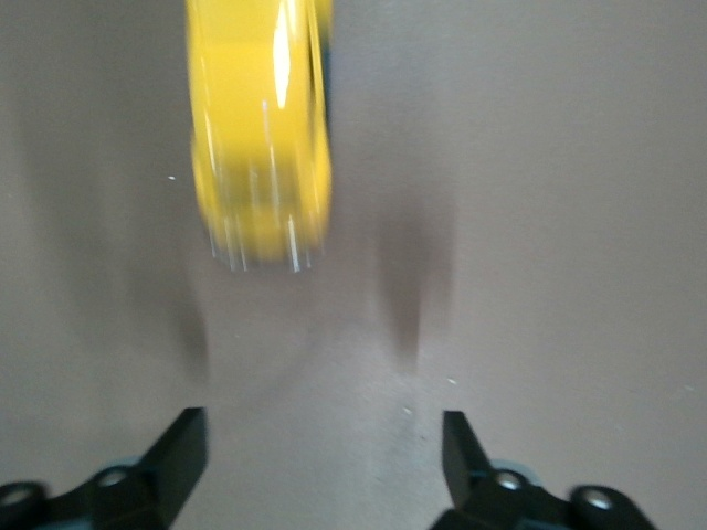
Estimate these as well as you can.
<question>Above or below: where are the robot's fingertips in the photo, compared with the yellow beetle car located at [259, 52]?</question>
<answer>In the photo, the robot's fingertips are below the yellow beetle car located at [259, 52].</answer>
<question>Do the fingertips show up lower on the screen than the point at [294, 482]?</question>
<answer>No.</answer>
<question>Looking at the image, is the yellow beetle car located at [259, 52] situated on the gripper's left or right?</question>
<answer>For the yellow beetle car located at [259, 52], it's left.</answer>
